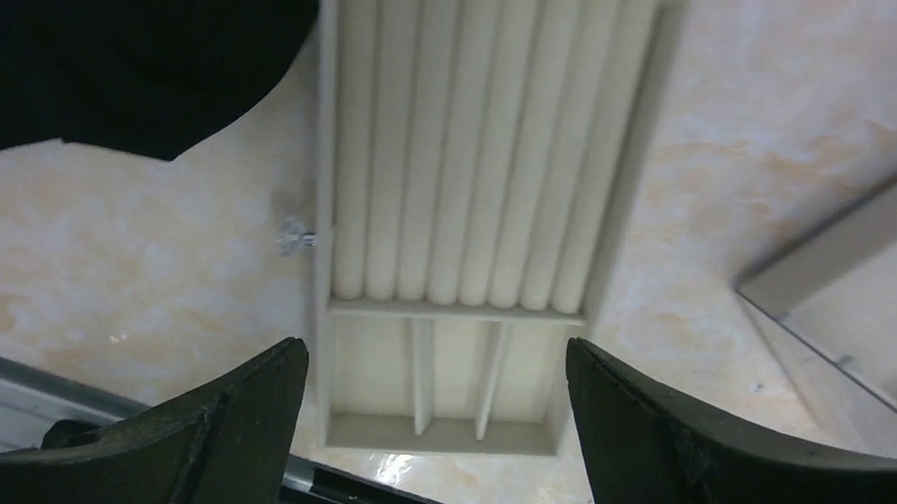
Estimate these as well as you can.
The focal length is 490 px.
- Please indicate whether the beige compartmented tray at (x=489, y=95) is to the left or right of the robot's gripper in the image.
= right
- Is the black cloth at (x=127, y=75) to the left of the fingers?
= yes
